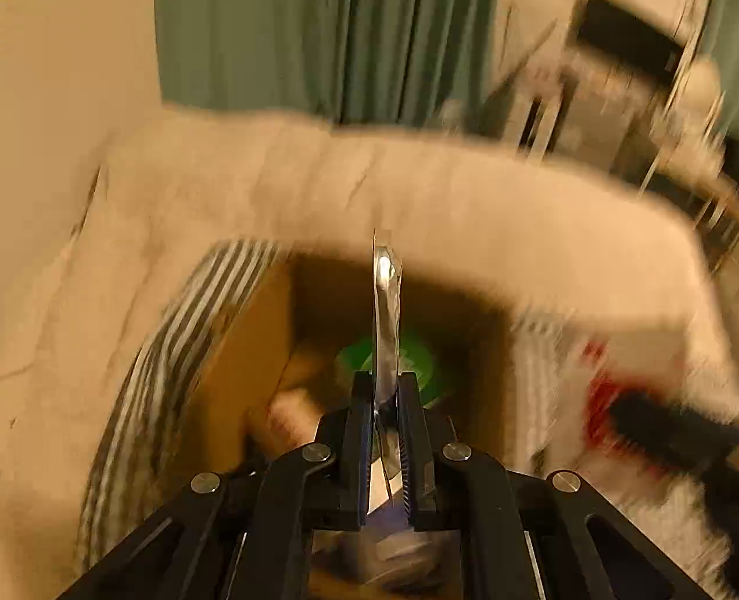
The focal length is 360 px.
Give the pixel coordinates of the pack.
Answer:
(387, 313)

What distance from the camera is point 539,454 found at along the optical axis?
1.158 ft

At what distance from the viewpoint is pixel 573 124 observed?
59.98 inches

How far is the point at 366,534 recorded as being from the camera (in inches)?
8.97

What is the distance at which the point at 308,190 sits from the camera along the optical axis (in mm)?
550

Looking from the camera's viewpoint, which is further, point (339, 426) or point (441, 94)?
point (441, 94)

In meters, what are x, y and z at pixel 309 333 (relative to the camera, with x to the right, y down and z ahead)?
(-0.069, 0.038, 0.405)

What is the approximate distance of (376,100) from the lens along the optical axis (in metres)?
2.125

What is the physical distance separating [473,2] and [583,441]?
221.5cm

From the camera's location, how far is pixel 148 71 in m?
0.634

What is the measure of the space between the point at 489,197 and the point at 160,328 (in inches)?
20.10

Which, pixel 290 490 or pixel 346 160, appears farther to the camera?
pixel 346 160

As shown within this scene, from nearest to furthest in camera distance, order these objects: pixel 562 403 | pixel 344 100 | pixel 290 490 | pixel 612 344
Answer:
pixel 290 490 < pixel 562 403 < pixel 612 344 < pixel 344 100

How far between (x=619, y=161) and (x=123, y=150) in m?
2.501

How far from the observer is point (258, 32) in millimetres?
1059

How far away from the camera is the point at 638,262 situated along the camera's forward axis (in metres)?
0.522

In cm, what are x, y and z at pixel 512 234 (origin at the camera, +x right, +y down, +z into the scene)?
(21.8, -9.9, 50.9)

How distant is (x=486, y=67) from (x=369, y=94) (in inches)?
31.41
